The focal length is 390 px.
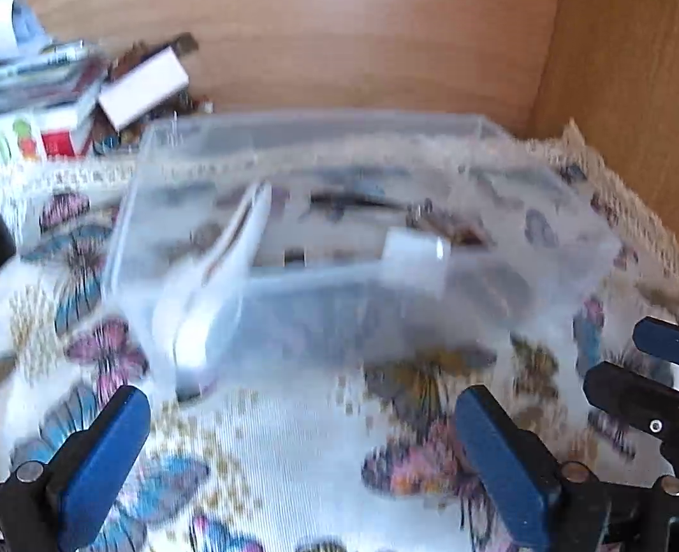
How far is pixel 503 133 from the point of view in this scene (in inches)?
10.41

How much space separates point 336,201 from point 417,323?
148 millimetres

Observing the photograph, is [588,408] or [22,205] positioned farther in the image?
[22,205]

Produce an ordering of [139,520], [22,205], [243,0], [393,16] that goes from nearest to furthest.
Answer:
1. [139,520]
2. [22,205]
3. [243,0]
4. [393,16]

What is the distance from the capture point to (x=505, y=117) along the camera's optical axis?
454mm

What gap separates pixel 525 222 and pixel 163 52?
330 mm

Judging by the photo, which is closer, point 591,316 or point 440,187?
point 591,316

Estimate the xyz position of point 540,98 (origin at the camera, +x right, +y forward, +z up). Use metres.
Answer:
(0.272, 0.434, 0.233)

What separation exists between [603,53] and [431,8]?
20.5 cm

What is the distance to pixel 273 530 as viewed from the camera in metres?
0.131

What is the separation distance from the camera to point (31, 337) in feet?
0.570

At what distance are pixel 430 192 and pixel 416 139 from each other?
0.068 metres

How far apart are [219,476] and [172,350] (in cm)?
5.8

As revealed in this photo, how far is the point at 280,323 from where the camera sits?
0.502 ft

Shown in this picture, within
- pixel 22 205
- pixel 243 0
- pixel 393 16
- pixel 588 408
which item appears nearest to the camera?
pixel 588 408

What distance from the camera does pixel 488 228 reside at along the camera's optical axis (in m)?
0.301

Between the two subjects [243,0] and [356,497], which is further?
[243,0]

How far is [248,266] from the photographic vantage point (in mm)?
205

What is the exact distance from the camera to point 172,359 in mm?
157

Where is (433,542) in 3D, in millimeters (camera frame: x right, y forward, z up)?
(42, 133, -111)

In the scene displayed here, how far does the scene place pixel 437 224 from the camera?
11.44 inches

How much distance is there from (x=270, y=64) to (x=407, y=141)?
154 mm

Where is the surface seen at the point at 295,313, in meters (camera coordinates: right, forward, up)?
(-0.017, 0.150, -0.014)
